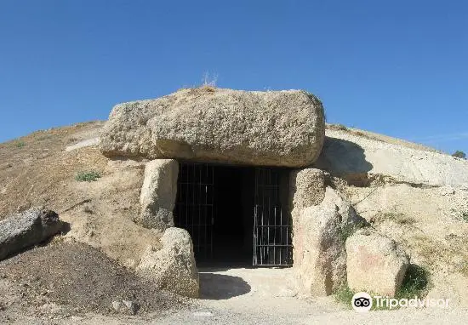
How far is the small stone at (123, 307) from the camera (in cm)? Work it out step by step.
Edges: (112, 304), (139, 307)
Real size: about 38.2 cm
Size in pixels = sqrt((139 - 112)^2 + (307 - 304)^2) = 27 px
Focal length: about 500 px
Depth = focal length * real size / size in pixels = 500 * 38.2 / 27 = 707.4 cm
